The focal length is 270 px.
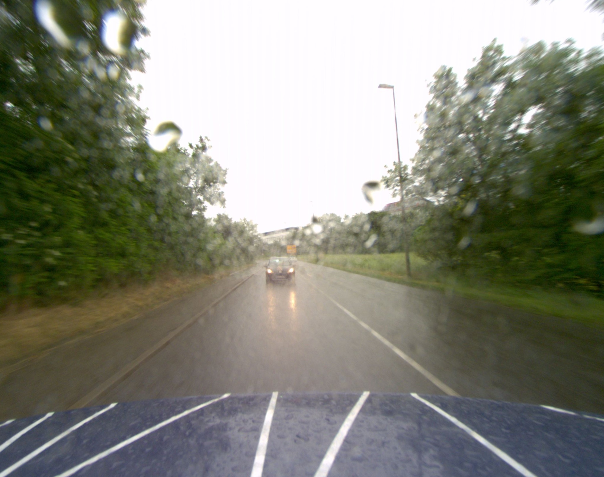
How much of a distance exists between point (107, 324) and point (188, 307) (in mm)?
2615

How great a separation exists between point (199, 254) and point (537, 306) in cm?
1685

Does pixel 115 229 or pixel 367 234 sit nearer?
pixel 115 229

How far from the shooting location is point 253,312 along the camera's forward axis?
312 inches

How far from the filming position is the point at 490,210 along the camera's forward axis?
11483 mm

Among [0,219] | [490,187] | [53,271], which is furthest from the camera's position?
[490,187]

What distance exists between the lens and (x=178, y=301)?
10.5 meters

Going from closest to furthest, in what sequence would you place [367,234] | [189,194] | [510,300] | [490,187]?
[510,300] < [490,187] < [189,194] < [367,234]

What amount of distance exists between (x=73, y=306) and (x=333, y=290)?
928cm

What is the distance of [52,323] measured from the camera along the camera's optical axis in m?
5.40

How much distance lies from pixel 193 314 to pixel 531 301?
31.2 feet

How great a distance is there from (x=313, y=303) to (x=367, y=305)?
1717 mm

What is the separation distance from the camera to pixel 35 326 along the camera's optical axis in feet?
16.4

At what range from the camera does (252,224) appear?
66.1 meters

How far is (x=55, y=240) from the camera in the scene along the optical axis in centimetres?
595

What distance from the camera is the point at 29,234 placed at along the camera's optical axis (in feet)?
18.9

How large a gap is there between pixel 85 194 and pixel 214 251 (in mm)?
15756

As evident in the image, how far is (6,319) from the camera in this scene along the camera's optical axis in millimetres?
4618

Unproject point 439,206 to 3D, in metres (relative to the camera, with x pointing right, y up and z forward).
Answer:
(5.52, 1.27, 11.79)

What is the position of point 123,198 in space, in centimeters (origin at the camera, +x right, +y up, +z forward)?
(-585, 130, 835)

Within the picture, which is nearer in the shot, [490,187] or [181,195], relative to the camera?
[490,187]

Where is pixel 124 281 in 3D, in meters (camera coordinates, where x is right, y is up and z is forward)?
(-6.36, -1.53, 8.93)

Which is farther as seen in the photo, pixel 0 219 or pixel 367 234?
pixel 367 234
